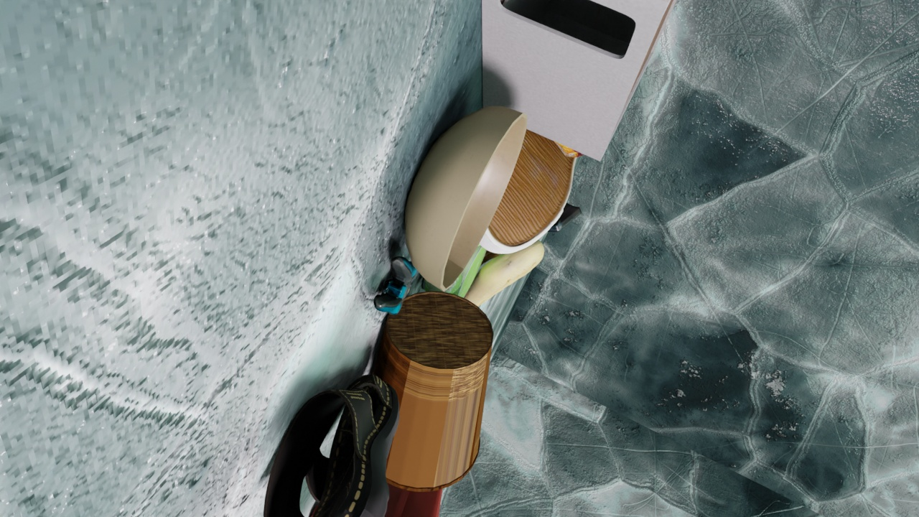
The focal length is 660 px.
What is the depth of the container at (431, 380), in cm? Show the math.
Edges: (440, 293), (414, 490)
Physical size ≈ 19.9 cm
Size in pixels = √((440 − 414)² + (490 − 293)²) = 199 px
Distance from the camera = focal length × physical size ÷ size in pixels = 660 × 19.9 ÷ 199 = 66.0 cm
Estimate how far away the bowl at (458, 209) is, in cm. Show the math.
Edges: (507, 107), (424, 279)
Physical size ≈ 15.1 cm
Size in pixels = √((507 − 424)² + (279 − 107)²) = 191 px
Distance from the camera = focal length × physical size ÷ size in pixels = 660 × 15.1 ÷ 191 = 52.2 cm
